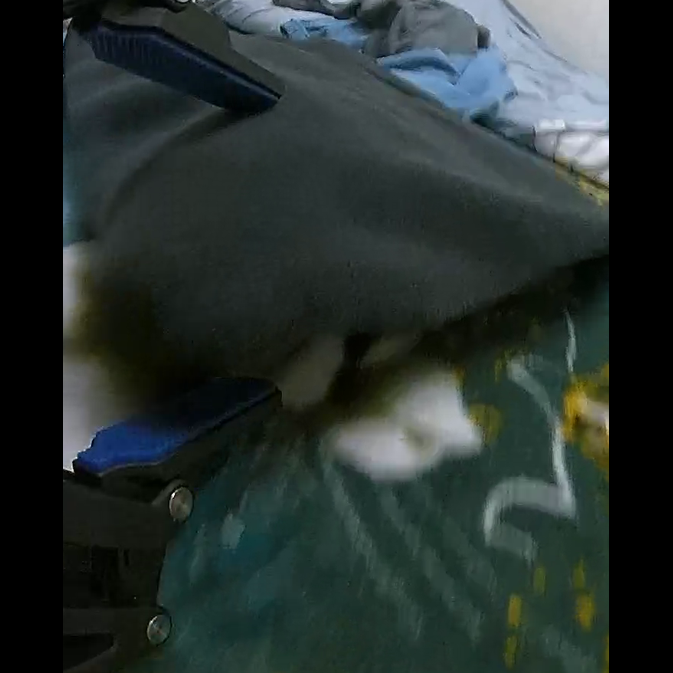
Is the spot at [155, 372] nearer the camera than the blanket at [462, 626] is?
no

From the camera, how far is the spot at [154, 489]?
~7.9 centimeters

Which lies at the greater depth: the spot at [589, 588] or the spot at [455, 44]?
the spot at [455, 44]

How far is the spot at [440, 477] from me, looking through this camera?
~11.9 centimeters

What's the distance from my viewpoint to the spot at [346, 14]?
~54.7 centimeters

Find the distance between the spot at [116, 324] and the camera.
~13.9 centimeters

